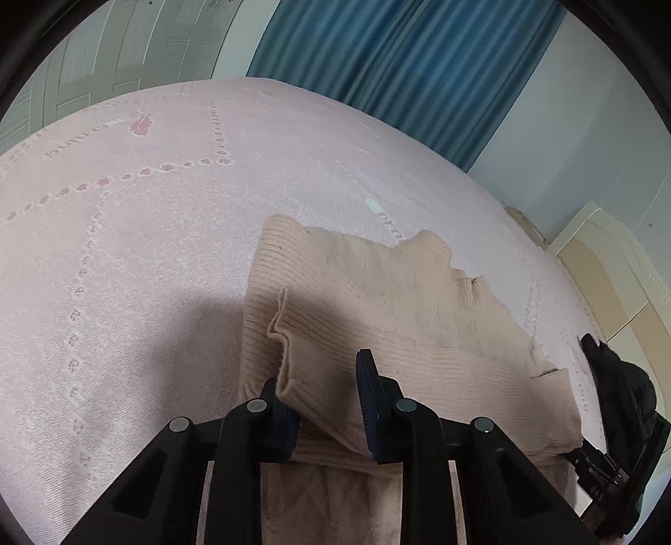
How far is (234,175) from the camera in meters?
0.245

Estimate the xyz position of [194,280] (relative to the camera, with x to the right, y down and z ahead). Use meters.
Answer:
(-0.086, -0.007, 0.149)

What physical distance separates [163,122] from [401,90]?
5.783 ft

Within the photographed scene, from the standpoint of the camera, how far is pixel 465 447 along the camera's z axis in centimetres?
6.0

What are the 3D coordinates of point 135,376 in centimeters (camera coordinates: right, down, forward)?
(-9.8, 4.3, 9.8)

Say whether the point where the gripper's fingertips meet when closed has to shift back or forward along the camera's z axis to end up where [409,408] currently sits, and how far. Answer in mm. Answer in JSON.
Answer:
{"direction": "back", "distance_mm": 57}

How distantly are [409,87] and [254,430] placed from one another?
2041 millimetres

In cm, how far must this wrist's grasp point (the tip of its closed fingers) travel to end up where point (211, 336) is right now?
6.6

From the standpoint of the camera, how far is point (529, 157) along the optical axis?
1.412 metres

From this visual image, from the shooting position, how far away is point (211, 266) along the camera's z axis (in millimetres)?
162

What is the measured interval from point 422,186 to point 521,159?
1841mm

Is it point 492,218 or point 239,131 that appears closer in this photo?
point 239,131

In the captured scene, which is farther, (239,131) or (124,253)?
(239,131)

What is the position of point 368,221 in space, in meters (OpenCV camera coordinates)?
(0.044, -0.080, 0.289)

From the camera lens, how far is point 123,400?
0.087 meters

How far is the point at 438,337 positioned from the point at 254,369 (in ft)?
0.495

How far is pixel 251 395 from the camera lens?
114 mm

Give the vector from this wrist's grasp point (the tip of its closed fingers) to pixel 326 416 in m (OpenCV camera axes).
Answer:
(-0.001, 0.016, -0.035)

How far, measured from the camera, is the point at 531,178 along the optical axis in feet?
5.009

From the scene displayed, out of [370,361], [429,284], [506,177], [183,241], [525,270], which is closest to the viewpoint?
[370,361]

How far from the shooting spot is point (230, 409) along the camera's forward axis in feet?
0.366

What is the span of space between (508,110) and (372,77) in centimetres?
106.0

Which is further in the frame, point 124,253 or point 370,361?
point 124,253

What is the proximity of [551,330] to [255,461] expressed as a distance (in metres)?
0.574

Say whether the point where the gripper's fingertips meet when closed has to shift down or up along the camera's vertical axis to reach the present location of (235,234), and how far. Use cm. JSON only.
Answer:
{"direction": "up", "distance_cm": 7.8}

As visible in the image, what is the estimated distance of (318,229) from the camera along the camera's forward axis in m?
0.216

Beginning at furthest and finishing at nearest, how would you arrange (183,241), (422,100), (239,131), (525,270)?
(422,100) → (525,270) → (239,131) → (183,241)
